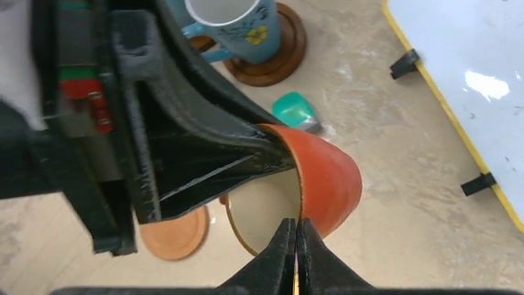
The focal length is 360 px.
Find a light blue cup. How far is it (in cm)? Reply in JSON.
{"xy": [231, 4], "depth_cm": 39.0}
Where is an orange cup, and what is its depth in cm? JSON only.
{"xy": [321, 191], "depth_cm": 15.7}
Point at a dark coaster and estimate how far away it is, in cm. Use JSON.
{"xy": [279, 67], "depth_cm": 43.1}
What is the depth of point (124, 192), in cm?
15.1
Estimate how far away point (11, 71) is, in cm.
8.2
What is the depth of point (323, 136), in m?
0.416
